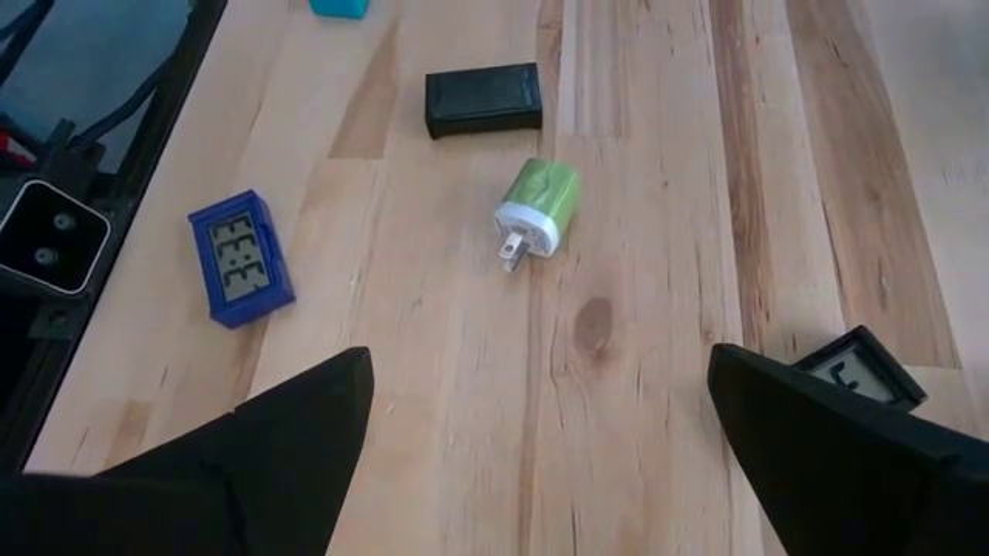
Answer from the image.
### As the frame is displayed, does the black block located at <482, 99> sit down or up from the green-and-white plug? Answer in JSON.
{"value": "up"}

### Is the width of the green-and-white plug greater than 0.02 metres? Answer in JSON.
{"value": true}

